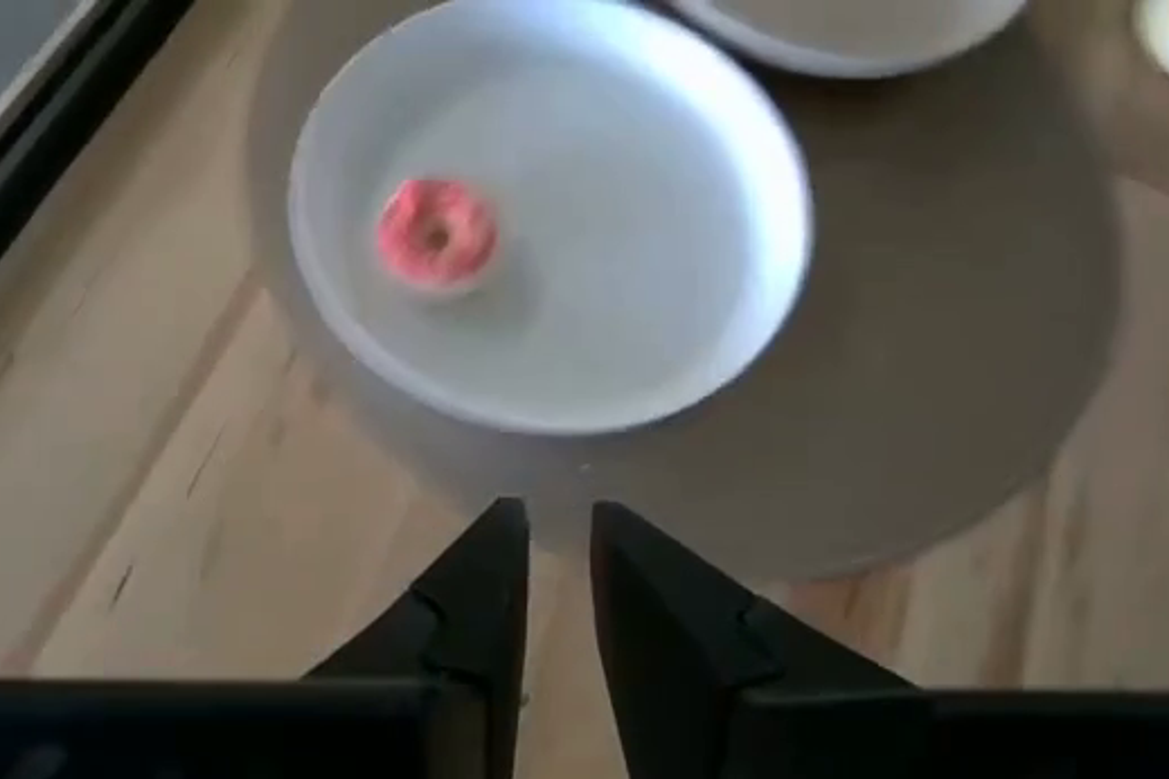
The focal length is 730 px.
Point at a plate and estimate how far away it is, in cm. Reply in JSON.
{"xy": [557, 102], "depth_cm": 32.1}
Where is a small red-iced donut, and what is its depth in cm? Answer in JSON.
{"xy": [438, 217], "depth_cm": 28.1}
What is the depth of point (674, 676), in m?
0.073
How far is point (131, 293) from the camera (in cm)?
28.7
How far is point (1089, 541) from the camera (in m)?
0.281
